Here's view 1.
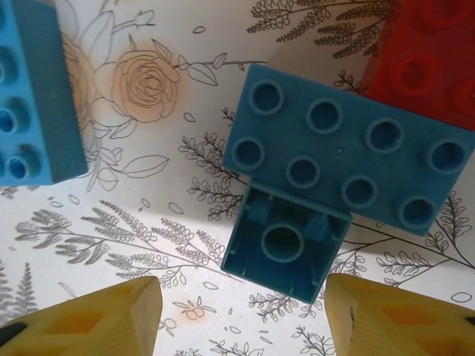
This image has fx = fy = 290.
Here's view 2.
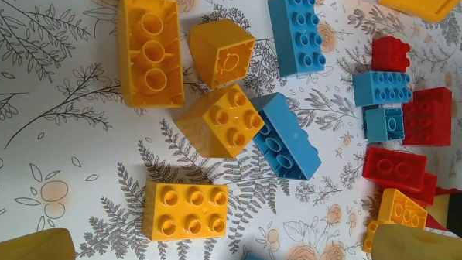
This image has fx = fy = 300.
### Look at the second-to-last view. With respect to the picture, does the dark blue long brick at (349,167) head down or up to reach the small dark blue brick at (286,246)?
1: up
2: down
2: down

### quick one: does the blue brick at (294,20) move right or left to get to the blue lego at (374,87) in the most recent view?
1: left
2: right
2: right

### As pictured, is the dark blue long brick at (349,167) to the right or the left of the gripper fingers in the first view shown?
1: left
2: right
2: right

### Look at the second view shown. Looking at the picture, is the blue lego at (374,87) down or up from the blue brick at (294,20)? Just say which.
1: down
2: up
1: down

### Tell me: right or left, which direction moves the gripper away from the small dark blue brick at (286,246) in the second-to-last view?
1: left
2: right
1: left

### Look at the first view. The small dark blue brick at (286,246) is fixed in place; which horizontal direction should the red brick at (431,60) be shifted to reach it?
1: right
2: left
2: left

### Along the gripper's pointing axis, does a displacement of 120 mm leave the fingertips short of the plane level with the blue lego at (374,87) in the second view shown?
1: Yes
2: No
1: Yes

